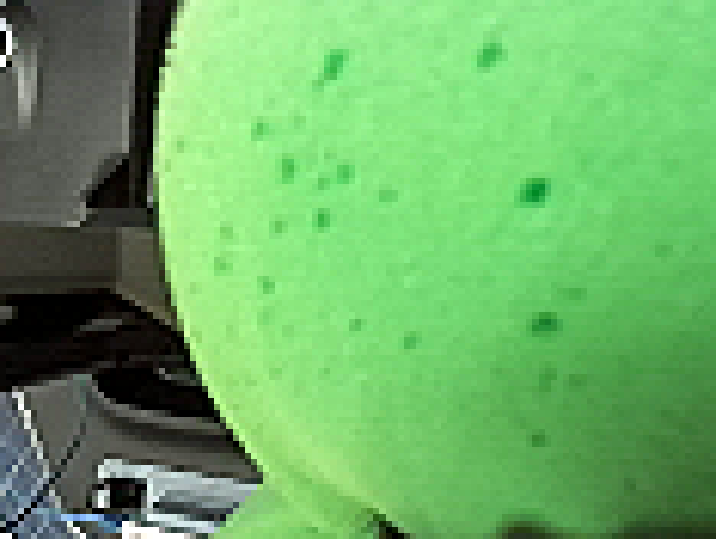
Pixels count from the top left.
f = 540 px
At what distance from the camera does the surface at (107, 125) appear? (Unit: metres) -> Close to 0.479 m.
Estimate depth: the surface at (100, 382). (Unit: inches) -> Approximately 17.8 in.
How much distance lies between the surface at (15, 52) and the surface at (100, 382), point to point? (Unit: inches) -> approx 13.2 in
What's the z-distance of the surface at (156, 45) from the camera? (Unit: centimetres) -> It's 49.3 cm away.
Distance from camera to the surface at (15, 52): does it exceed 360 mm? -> Yes
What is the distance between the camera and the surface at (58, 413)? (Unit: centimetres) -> 47.8 cm.
